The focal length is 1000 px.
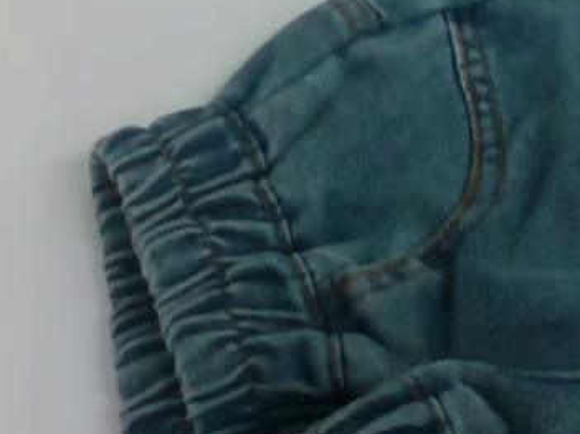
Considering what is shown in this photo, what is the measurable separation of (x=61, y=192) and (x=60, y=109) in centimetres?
3.0

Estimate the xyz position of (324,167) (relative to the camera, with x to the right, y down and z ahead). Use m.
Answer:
(0.010, -0.015, 0.302)

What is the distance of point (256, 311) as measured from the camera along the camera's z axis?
0.885ft

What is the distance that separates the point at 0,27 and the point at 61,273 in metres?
0.093

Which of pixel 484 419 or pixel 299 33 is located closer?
pixel 484 419

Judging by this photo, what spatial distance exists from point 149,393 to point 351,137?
0.098 meters

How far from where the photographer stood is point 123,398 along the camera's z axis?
27.4 centimetres

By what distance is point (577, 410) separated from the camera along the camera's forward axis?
25.7 centimetres

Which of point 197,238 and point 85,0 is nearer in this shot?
point 197,238

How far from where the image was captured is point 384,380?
0.254m

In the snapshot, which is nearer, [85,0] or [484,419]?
[484,419]

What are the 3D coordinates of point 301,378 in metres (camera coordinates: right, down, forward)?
(0.003, 0.042, 0.258)

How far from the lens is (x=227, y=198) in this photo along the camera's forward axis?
0.290m

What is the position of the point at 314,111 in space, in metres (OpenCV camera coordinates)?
(0.008, -0.033, 0.310)

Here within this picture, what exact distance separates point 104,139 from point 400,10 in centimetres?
10.5

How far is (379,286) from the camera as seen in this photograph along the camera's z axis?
0.279 meters

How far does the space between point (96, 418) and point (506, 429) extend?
10.9 centimetres

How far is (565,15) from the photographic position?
333 millimetres

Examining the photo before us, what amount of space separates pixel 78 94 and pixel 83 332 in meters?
0.081

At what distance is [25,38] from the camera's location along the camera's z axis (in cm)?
33.2

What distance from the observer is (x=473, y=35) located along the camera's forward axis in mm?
328
